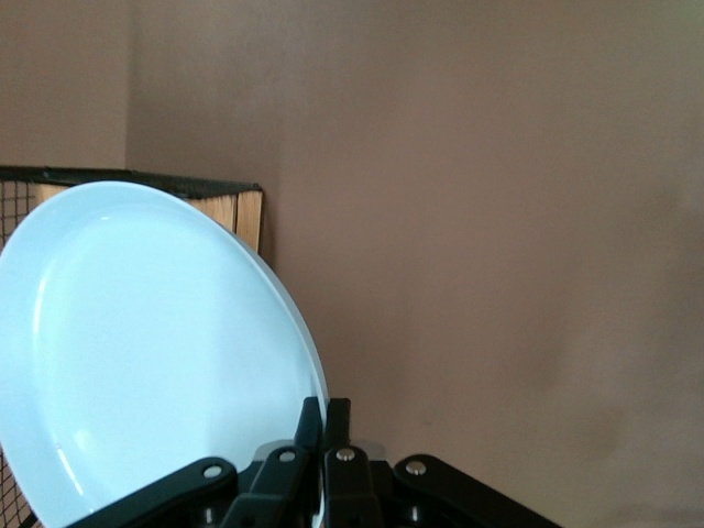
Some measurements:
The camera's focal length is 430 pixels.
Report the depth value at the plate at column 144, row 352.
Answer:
7.5 inches
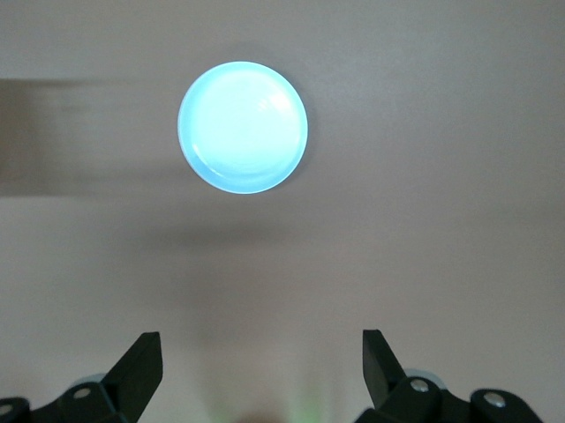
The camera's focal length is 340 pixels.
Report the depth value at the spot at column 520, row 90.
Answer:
18.9 inches
